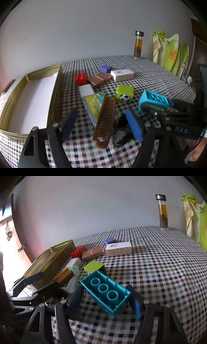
1. In terms of distance from the camera, by what margin does point (51, 275) exceed the teal brick at (110, 296), in millimeters? Leave out the unit.
130
2. Compare the depth of point (133, 289) and point (49, 277). Which is farther?
point (49, 277)
3. Estimate the camera's range to point (106, 273). Report lengths in millimeters. Leave out the unit.
175
4. Between point (69, 268) and point (62, 274), which is at greater depth?
point (69, 268)
5. depth from camera for point (124, 322)
Report lengths in millimeters. Leave out the unit.
88
